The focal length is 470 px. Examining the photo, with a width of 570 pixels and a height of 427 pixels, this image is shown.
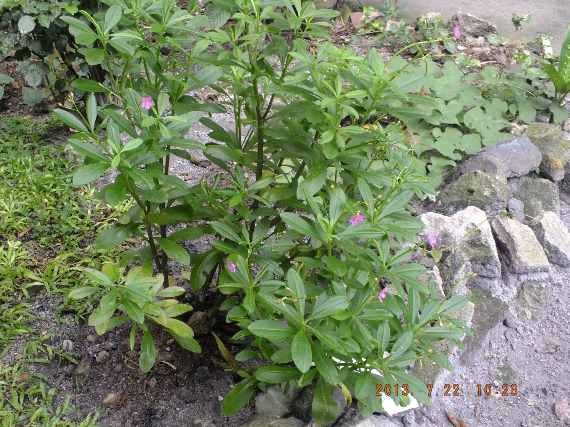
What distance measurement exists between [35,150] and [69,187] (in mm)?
550

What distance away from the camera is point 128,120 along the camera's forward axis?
59.3 inches

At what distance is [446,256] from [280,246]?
1258mm

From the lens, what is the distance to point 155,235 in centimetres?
246

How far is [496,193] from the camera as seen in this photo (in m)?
2.81

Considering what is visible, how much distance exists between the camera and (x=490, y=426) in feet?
6.69

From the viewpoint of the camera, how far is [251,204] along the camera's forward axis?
9.14ft

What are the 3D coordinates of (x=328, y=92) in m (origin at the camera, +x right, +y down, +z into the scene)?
(0.14, -0.40, 1.54)

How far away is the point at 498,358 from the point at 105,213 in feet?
7.42

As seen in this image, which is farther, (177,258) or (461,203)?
(461,203)

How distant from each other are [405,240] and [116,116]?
1.68 meters

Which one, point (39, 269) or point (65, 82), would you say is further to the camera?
point (65, 82)

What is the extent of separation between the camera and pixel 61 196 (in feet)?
9.04

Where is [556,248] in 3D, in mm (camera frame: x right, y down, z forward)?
(1596, 206, 2760)

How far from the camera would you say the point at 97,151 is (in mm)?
1381

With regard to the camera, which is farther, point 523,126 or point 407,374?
point 523,126

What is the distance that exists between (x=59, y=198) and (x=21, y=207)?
0.21m

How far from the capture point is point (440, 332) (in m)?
1.52

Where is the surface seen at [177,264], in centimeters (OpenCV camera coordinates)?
(-56, 27, 243)

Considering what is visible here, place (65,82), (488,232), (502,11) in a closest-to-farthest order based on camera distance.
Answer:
(488,232) → (65,82) → (502,11)

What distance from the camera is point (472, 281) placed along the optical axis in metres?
2.47

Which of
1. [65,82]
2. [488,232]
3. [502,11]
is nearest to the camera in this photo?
[488,232]

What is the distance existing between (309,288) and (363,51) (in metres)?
3.30
